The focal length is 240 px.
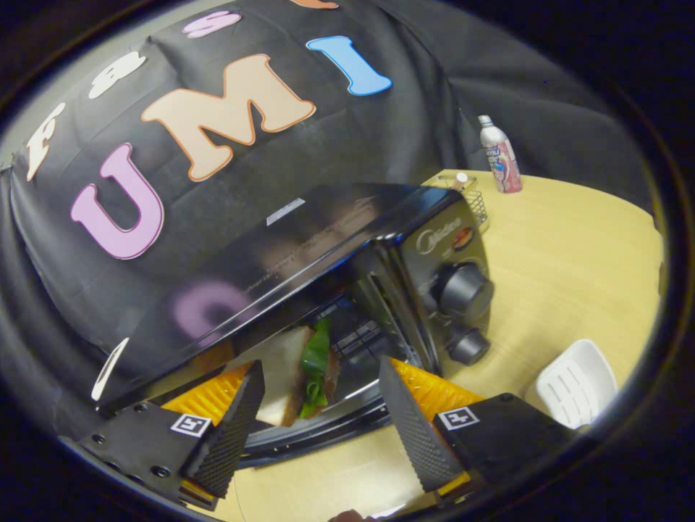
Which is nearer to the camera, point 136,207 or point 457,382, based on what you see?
point 457,382

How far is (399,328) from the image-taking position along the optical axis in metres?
0.136

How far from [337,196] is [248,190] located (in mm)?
407

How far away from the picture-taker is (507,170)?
37.7cm

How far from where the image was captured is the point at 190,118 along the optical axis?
0.370 metres

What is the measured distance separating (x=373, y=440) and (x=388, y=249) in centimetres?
21.8

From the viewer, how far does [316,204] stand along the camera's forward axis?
0.690ft

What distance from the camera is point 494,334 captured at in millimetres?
219

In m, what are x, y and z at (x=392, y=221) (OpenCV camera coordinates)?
(0.021, -0.021, 0.109)

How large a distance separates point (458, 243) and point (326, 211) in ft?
0.326

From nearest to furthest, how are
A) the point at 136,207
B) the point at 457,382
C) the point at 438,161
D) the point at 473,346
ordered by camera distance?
the point at 473,346 → the point at 457,382 → the point at 136,207 → the point at 438,161

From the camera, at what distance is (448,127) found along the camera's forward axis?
0.643 meters

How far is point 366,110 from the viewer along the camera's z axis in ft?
1.742

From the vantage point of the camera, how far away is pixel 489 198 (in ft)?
1.514

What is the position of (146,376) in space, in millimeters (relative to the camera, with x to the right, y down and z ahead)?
(-115, 77, 83)

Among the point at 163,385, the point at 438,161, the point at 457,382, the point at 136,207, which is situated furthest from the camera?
the point at 438,161

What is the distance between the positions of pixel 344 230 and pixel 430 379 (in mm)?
101

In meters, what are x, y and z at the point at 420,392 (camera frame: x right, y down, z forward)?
(0.036, 0.070, 0.092)

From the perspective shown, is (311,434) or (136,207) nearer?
(311,434)

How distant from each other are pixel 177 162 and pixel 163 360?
1.806ft

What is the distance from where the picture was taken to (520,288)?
0.246 metres

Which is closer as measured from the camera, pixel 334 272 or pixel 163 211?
pixel 334 272

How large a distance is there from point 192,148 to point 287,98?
0.268m
